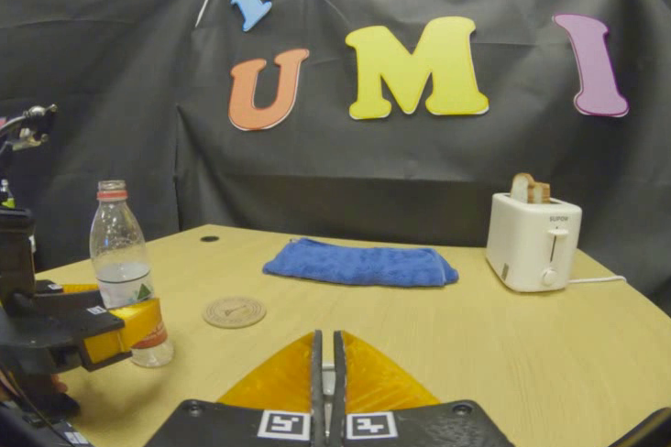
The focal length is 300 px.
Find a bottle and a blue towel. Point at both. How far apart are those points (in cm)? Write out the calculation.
Bottle: pixel (120, 262), depth: about 21.5 cm
Blue towel: pixel (389, 267), depth: about 54.5 cm
Offset in the image plane: about 29.8 cm
Depth offset = 54.5 - 21.5 = 33.0 cm
Distance = sqrt(offset in the image plane^2 + depth offset^2) = sqrt(29.8^2 + 33.0^2) = 44.5 cm
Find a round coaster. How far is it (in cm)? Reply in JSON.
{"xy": [234, 312], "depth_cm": 39.9}
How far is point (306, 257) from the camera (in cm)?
59.0
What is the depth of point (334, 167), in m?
0.861
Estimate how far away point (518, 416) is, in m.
0.172
